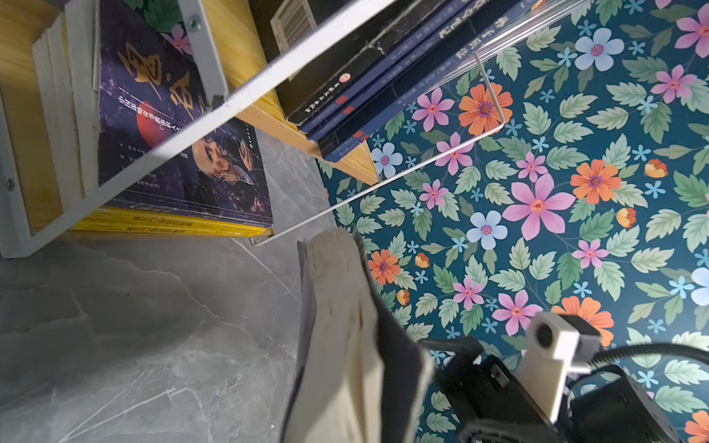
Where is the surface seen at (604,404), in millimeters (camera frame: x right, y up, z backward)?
(235, -162, -312)

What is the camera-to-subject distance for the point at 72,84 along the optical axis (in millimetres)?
226

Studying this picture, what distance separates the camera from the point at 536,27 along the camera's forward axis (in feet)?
2.539

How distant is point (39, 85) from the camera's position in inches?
9.33

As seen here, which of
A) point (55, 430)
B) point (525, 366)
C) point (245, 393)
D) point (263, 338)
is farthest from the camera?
point (263, 338)

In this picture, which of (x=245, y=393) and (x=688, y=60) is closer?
(x=245, y=393)

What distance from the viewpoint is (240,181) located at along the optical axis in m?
0.364

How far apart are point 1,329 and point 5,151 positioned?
110 mm

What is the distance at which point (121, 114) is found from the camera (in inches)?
9.19

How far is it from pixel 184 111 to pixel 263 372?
11.57 inches

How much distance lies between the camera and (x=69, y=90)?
224 millimetres

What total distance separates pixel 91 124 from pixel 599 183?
0.867 m

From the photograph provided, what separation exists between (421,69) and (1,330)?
0.983ft

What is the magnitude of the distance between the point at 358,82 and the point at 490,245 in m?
0.700

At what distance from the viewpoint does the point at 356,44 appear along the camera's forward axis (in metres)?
0.164

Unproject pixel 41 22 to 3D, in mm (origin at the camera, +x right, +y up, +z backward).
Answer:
(-253, 150, -256)

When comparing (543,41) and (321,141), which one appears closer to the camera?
(321,141)

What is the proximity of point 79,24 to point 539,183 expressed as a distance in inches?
32.15

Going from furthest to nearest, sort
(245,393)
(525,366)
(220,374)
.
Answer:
1. (245,393)
2. (220,374)
3. (525,366)

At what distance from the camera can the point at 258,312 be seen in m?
0.433

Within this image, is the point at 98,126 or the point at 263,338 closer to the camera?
the point at 98,126

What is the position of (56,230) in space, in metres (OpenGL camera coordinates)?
(-0.188, -0.005, -0.195)

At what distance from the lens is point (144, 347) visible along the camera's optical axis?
274 mm
